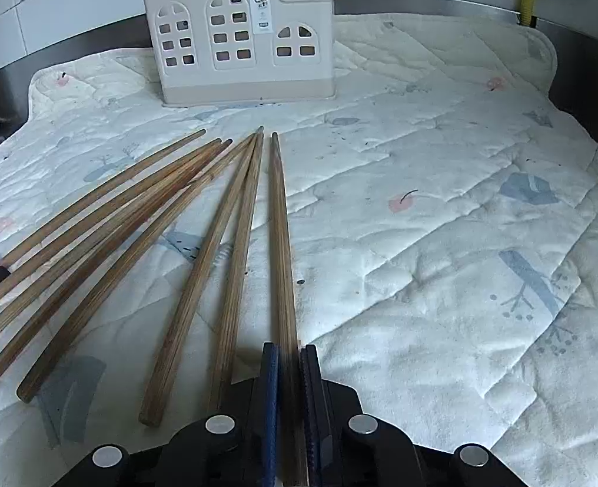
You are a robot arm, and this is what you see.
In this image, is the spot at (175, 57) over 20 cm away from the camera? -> yes
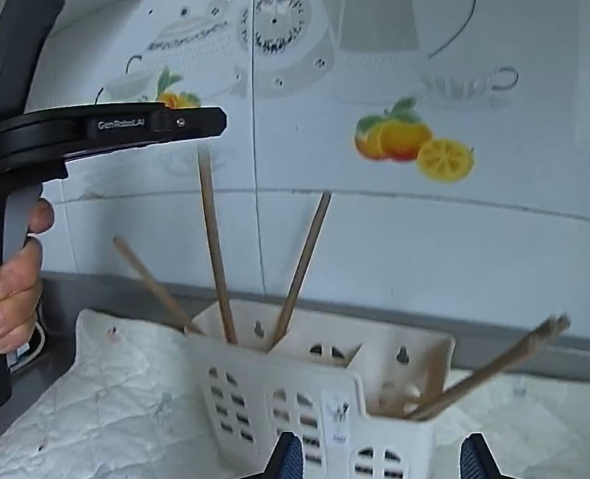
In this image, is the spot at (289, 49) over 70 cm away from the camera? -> no
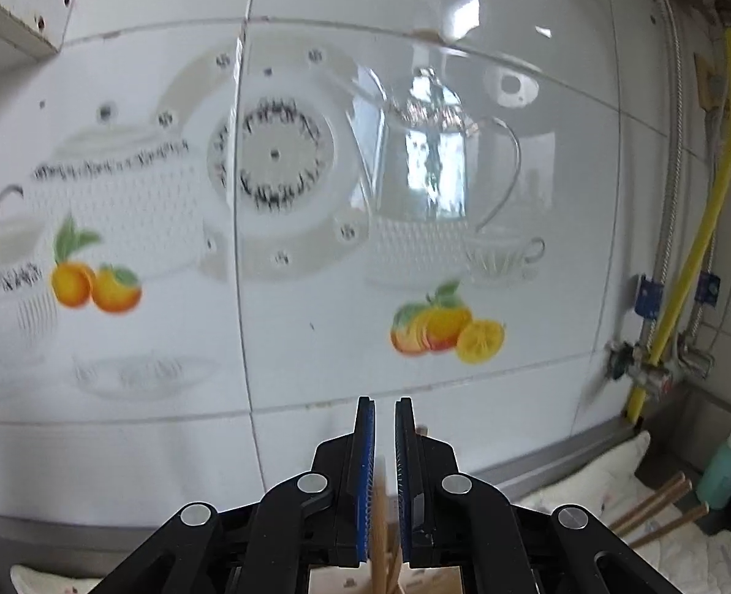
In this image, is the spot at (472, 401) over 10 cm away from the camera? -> yes
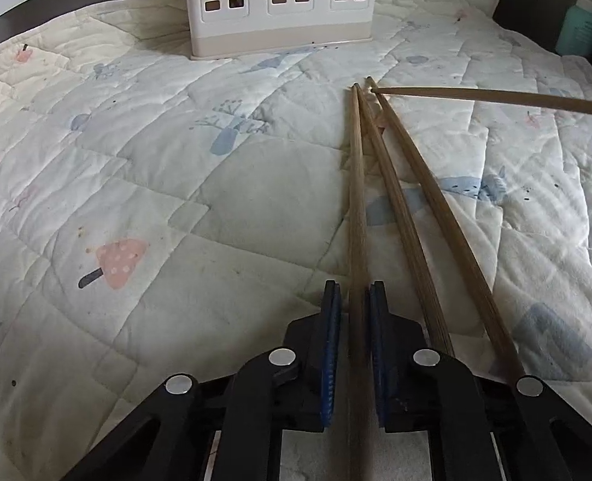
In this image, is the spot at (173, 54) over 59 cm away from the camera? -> no
